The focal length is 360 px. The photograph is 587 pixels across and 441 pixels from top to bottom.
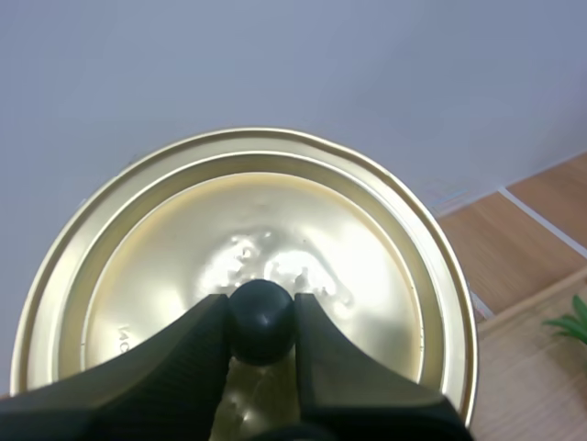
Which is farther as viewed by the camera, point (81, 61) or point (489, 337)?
point (489, 337)

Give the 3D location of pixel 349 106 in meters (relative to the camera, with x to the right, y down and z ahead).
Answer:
(0.039, -0.090, 0.283)

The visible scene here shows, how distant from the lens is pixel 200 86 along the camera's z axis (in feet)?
0.72

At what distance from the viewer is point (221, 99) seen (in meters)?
0.23

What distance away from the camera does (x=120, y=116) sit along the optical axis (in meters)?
0.21

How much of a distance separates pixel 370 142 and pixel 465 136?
132 mm

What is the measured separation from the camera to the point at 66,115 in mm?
196

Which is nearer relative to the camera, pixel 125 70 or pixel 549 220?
pixel 125 70

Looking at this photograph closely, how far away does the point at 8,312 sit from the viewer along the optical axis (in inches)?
10.86

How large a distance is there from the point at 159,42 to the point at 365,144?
0.19 m

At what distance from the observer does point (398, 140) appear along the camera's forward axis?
0.34 metres

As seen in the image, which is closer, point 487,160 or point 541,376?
point 541,376

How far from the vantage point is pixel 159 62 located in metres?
0.20

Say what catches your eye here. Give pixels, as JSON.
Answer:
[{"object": "black knob", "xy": [261, 322]}]

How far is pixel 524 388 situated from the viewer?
328mm

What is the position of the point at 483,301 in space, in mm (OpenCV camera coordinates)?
(207, 93, 400)

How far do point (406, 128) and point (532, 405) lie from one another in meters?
0.28
